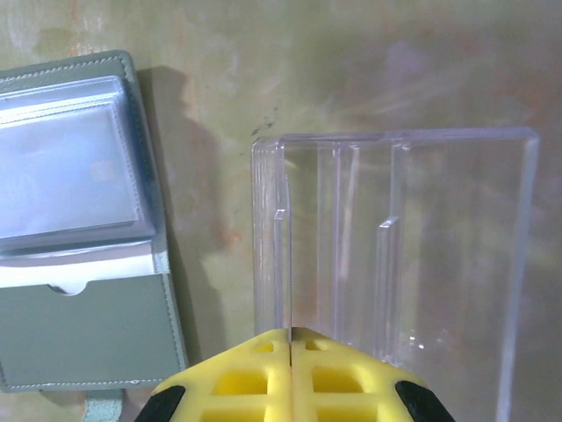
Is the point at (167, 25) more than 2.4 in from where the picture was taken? Yes
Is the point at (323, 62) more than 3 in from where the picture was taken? Yes
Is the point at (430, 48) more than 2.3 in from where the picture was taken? Yes
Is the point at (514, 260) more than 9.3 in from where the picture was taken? No
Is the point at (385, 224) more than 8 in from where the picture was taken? No
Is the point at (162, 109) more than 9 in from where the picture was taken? No
